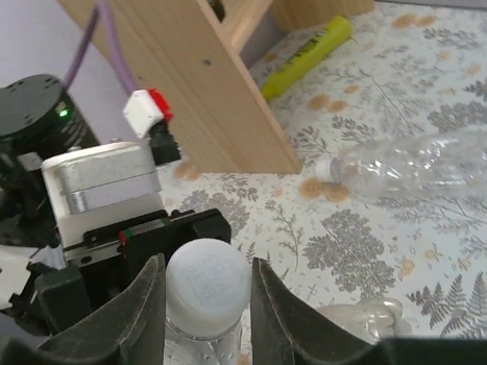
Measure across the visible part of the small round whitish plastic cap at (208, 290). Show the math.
Physical span ≈ 3.3 cm
Edges: (208, 239), (208, 337)
Span in pixels = 337 - 239 = 98 px
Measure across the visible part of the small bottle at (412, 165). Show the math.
Physical span ≈ 6.5 cm
Edges: (412, 138), (413, 196)
Span in pixels = √((413 - 412)² + (196 - 138)²) = 58 px
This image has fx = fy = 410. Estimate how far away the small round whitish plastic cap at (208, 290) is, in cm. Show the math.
Distance = focal length × physical span / span in pixels = 410 × 3.3 / 98 = 13.8 cm
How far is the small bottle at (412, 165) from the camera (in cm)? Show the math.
Distance = focal length × physical span / span in pixels = 410 × 6.5 / 58 = 45.9 cm
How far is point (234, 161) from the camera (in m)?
0.646
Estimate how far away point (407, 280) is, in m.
0.420
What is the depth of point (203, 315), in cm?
13.1
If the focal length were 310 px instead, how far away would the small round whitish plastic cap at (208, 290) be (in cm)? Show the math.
Distance = focal length × physical span / span in pixels = 310 × 3.3 / 98 = 10.4 cm
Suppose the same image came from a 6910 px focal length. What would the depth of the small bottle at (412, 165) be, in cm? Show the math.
Distance = focal length × physical span / span in pixels = 6910 × 6.5 / 58 = 774.4 cm
